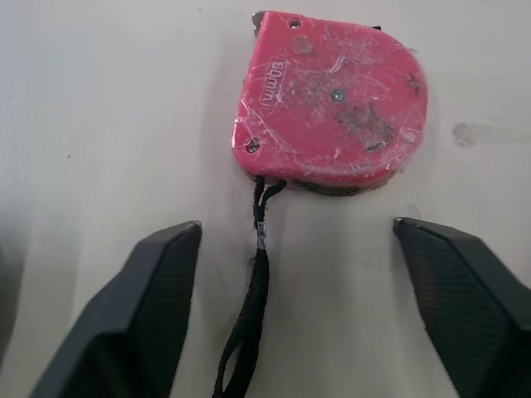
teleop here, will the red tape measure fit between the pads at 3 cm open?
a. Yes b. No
b. No
